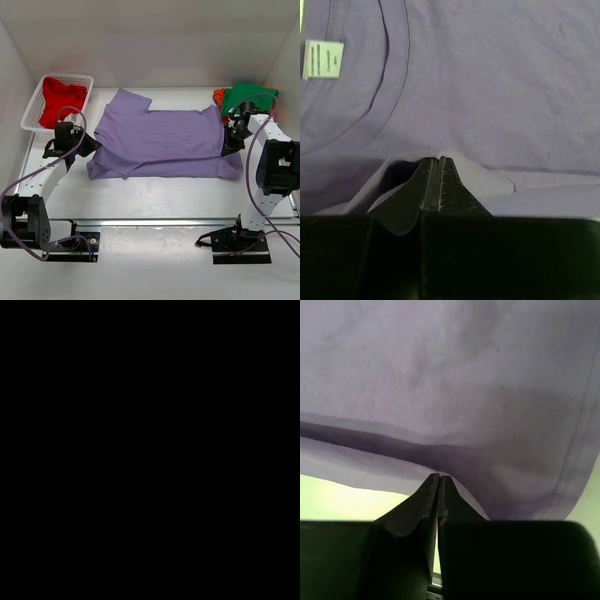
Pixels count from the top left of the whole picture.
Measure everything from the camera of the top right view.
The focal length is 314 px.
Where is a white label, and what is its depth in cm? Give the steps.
Position in the image: (322, 60)
Opposite edges: (321, 77), (324, 40)
Size in pixels = sqrt((324 - 321)^2 + (77 - 40)^2) = 37 px
Real size: about 2.6 cm
Distance from the camera = focal length * real size / size in pixels = 314 * 2.6 / 37 = 22.1 cm
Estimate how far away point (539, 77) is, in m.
0.372
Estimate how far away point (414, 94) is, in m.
0.268
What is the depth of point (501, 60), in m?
0.329
